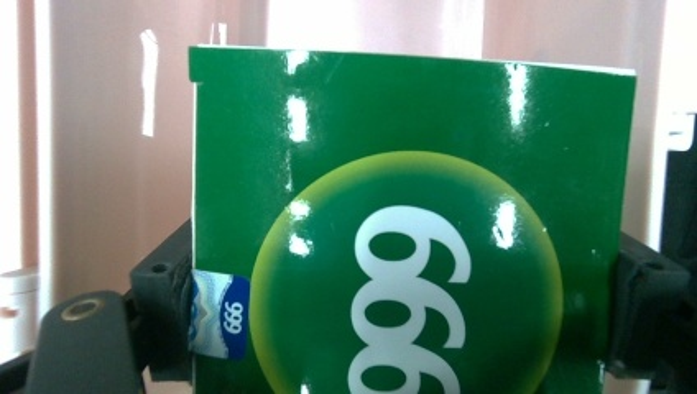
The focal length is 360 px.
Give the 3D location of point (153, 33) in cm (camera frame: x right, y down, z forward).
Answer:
(-11.8, -9.9, 21.4)

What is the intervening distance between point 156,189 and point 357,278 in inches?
7.69

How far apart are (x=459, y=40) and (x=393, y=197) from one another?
18.9 cm

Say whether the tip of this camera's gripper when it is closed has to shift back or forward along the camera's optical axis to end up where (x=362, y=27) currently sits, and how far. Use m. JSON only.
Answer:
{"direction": "forward", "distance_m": 0.106}

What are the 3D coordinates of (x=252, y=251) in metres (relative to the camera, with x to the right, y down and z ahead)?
(-0.019, 0.011, 0.069)

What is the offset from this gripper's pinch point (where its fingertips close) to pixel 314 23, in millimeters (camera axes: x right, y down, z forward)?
(-31, -115, 106)

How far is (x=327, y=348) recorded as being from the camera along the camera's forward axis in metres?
0.070

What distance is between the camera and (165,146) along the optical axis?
8.64 inches

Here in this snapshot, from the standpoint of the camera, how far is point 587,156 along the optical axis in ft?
0.218

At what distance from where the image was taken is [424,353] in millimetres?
70

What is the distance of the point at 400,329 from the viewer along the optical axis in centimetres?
6.9

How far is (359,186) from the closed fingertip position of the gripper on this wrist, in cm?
4.8

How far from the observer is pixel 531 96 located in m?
0.065

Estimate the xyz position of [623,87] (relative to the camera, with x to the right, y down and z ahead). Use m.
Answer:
(0.050, -0.020, 0.065)

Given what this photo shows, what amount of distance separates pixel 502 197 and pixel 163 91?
0.217 metres

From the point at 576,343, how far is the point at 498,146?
4.3 centimetres

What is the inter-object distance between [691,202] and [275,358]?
268 mm

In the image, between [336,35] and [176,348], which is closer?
[176,348]

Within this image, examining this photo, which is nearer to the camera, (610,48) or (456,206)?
(456,206)

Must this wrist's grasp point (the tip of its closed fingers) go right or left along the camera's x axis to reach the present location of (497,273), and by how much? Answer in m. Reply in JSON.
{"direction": "right", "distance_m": 0.019}

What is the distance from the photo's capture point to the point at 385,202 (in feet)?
0.219

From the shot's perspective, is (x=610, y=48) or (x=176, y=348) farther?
(x=610, y=48)

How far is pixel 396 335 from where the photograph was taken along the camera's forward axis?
0.227ft

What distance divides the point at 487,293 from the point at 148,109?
222 mm

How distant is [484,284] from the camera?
6.8 centimetres
